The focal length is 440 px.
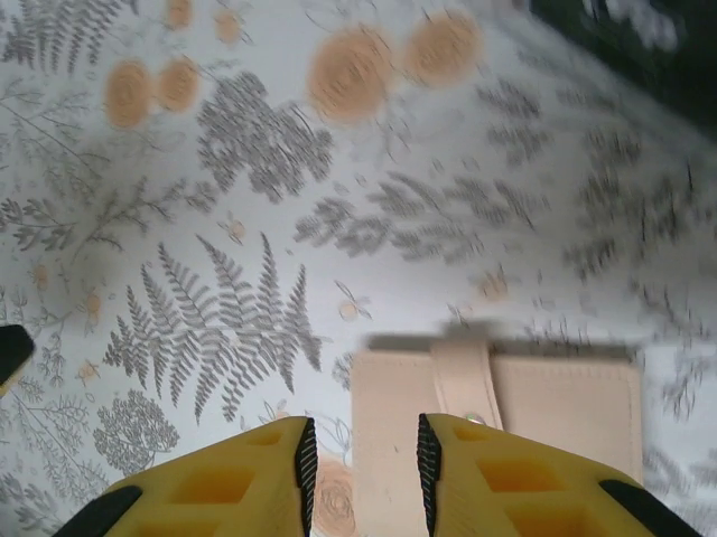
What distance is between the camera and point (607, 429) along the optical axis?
0.153 meters

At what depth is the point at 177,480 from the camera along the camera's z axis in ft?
0.211

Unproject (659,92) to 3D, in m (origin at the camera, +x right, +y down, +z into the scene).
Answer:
(0.097, -0.058, 0.142)

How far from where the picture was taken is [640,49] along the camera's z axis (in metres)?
0.139

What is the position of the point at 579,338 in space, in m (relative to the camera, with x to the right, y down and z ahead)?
(0.079, 0.025, 0.157)

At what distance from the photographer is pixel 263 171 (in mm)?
215

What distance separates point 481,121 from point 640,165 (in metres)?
0.058

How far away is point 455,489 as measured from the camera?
63 mm

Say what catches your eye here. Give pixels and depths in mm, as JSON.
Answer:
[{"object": "card holder", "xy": [560, 408], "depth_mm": 158}]

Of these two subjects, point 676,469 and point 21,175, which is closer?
point 676,469

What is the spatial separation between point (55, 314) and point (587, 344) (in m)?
0.318

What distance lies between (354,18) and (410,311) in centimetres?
13.1

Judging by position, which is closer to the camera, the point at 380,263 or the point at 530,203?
the point at 530,203

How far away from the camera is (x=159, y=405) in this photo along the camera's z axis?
25.1 cm

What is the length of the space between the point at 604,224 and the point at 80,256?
0.966 ft

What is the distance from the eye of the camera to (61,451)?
0.293m

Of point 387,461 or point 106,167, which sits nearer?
point 387,461

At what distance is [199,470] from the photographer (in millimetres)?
69
